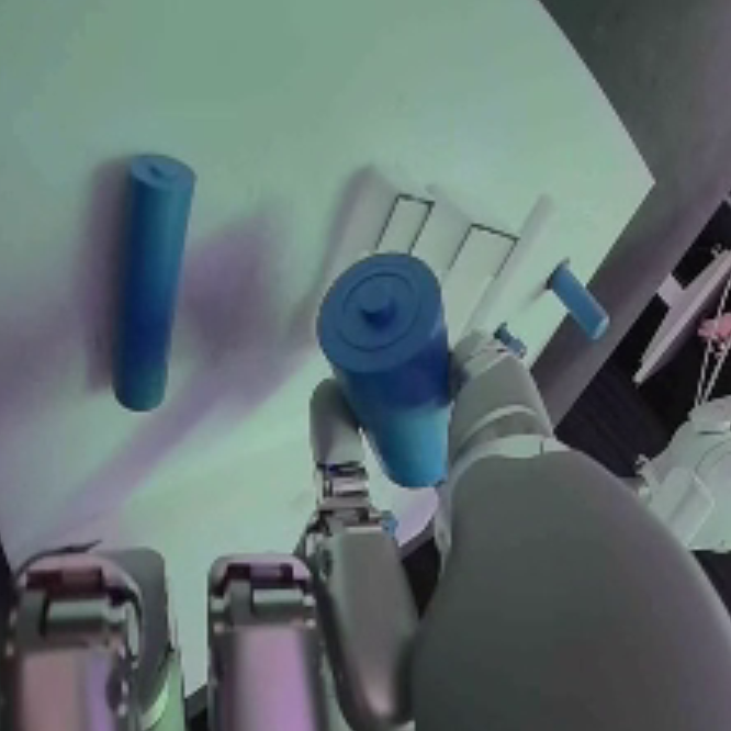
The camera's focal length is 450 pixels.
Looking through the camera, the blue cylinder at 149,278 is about 10.0 centimetres away.
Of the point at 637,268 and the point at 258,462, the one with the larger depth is the point at 637,268.
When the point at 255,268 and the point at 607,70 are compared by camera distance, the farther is the point at 607,70.
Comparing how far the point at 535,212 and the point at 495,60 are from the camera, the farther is the point at 535,212.
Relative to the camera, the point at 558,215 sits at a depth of 23.2 centimetres.
